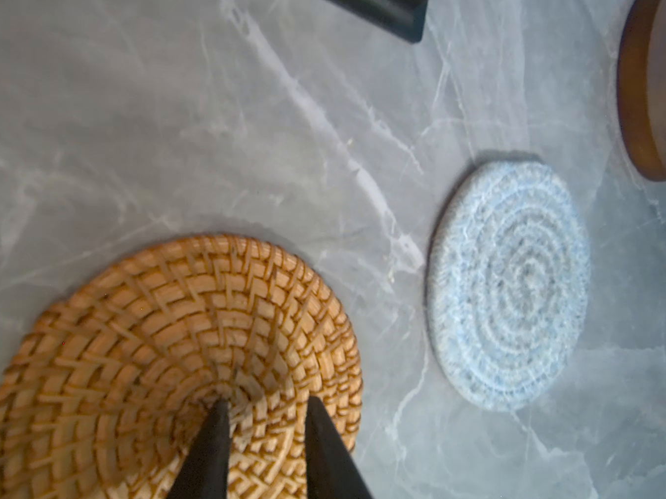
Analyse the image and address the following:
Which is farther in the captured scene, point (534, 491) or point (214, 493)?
point (534, 491)

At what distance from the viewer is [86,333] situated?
2.90 inches

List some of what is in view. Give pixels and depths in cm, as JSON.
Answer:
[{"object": "blue crochet coaster", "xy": [509, 285], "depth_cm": 16.4}, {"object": "rattan coaster", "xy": [138, 347], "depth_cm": 8.0}]

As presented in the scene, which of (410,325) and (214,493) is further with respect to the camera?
(410,325)

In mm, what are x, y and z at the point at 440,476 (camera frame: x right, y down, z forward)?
(44, 91, 162)

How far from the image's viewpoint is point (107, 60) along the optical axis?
0.07 metres

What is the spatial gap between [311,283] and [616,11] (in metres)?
0.22

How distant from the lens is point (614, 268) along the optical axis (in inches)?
8.87

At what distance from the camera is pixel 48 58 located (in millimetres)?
65

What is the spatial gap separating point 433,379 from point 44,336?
5.56 inches

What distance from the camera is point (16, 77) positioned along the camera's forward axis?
0.204ft

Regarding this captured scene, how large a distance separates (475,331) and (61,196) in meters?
0.16

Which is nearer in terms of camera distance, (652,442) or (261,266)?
(261,266)

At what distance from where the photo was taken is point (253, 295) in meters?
0.10

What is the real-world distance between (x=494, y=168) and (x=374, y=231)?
0.06 metres

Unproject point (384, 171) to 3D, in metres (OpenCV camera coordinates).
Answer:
(0.017, -0.027, 0.126)

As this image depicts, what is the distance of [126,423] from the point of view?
0.08m

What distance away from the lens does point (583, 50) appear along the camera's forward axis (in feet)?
0.62
